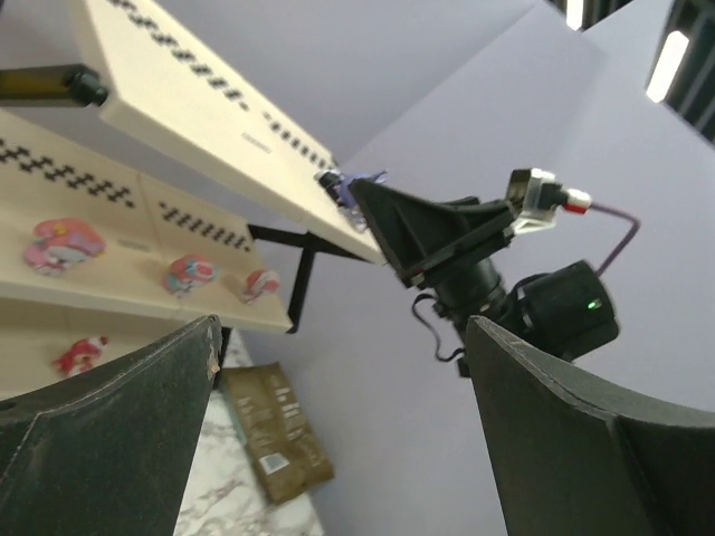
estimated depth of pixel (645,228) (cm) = 75.4
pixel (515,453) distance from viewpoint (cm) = 10.3
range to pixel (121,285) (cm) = 47.2
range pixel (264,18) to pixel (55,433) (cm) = 69.8
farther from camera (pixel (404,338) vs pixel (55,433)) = pixel (404,338)
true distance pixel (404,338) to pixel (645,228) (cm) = 48.0
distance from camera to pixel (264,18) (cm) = 63.6
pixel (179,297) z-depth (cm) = 53.9
